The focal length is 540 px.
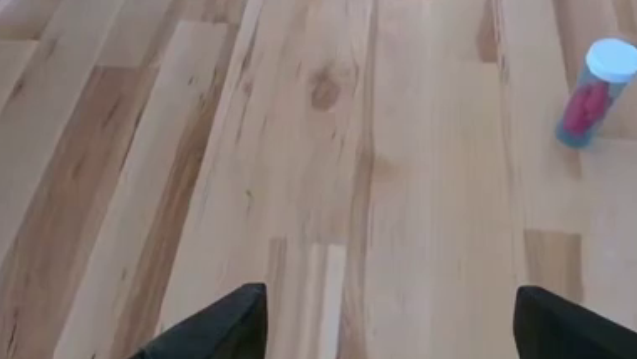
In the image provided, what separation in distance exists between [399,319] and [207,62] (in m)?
0.212

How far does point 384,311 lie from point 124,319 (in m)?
0.128

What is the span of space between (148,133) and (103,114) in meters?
0.034

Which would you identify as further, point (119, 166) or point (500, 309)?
point (119, 166)

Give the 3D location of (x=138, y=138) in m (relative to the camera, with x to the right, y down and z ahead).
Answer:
(-0.107, -0.024, 0.333)

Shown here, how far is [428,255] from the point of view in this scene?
0.281m

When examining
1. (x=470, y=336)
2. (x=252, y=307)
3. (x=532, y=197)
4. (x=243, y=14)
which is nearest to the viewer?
(x=252, y=307)

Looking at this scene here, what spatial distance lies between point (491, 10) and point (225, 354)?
37.3cm

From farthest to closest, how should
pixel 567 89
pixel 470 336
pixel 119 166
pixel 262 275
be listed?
pixel 567 89
pixel 119 166
pixel 262 275
pixel 470 336

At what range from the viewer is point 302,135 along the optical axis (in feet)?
1.084

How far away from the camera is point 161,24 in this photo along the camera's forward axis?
39.1cm

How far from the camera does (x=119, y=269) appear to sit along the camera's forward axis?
283 mm

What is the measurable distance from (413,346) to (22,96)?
0.284 m

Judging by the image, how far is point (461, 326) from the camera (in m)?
0.258

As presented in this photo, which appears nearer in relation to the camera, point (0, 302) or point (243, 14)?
point (0, 302)

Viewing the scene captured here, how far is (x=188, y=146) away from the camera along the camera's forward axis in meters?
0.328

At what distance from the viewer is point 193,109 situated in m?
0.345

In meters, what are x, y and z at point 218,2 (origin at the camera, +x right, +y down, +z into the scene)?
(-0.071, -0.126, 0.403)

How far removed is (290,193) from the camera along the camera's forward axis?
306mm

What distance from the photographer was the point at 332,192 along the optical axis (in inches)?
12.06

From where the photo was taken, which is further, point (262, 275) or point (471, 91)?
point (471, 91)

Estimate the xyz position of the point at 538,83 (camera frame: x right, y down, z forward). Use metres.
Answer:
(0.144, -0.062, 0.349)

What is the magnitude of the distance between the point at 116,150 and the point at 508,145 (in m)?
0.232
